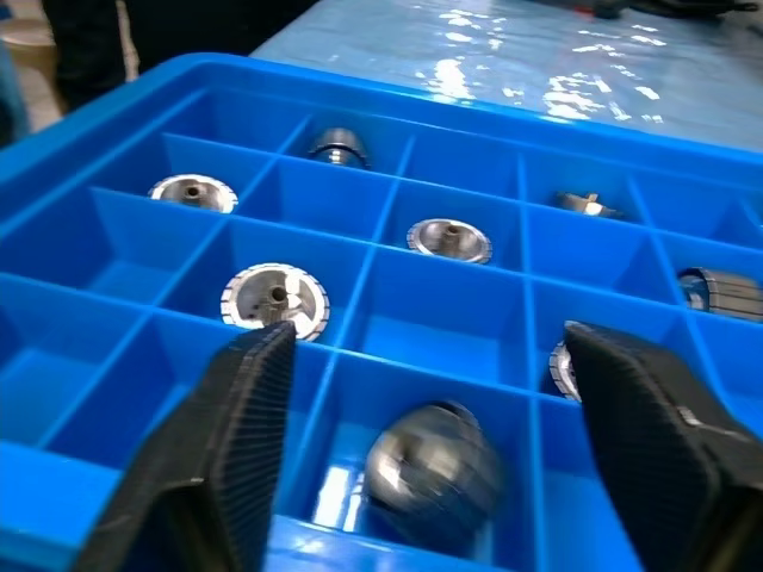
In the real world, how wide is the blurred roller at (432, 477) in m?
about 0.033 metres
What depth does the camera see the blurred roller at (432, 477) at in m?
about 0.114 metres
